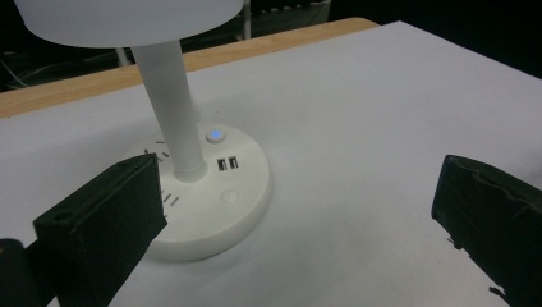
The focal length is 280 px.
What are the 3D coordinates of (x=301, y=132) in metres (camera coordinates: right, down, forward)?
(0.030, -0.022, 0.283)

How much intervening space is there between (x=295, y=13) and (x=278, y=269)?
2366mm

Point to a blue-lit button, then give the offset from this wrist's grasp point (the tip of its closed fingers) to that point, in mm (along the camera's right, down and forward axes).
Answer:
[216, 134], offset (-54, -23, 115)

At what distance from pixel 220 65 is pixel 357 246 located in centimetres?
28.7

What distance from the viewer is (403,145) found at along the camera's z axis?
0.899 ft

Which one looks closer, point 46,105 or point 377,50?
point 46,105

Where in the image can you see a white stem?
(173, 109)

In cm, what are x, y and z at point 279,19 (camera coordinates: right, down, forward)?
(6.3, -102.9, 212.5)

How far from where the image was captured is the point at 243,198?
0.189 metres

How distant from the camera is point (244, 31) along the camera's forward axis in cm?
174.8

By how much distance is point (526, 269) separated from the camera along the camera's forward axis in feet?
0.200

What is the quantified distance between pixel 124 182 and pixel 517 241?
9.5 centimetres

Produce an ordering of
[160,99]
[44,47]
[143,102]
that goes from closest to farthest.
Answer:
[160,99] → [143,102] → [44,47]

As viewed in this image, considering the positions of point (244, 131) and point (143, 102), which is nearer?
point (244, 131)

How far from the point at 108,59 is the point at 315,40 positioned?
4.957 ft

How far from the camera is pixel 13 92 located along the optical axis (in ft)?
1.158

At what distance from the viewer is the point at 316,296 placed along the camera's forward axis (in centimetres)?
17.4

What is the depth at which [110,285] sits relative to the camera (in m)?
0.066

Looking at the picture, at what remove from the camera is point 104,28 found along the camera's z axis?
9.2 centimetres
